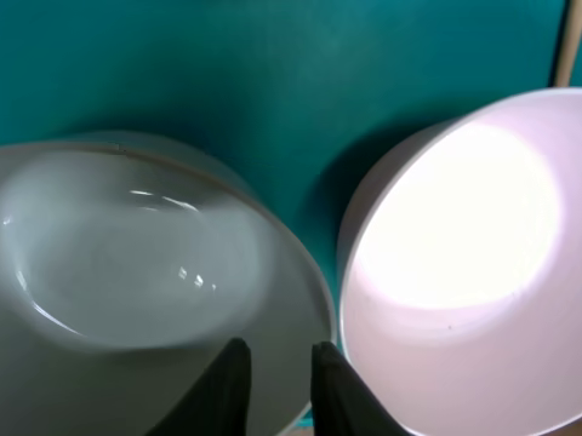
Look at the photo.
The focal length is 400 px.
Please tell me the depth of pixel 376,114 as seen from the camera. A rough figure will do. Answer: 15cm.
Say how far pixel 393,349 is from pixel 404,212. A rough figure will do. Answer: 5cm.
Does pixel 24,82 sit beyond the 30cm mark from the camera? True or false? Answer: False.
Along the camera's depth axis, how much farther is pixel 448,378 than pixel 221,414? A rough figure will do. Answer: 9cm.
